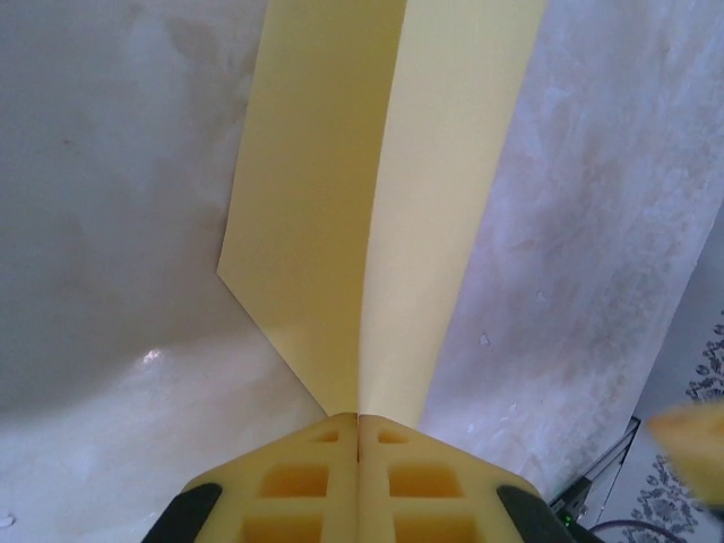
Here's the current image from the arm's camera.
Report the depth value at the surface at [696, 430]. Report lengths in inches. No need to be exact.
6
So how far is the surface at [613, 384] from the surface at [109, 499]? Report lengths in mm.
464
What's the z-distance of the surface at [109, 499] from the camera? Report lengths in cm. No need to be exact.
10
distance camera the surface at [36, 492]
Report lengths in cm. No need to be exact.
9
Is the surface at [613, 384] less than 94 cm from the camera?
Yes
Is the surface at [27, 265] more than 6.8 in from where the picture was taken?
No
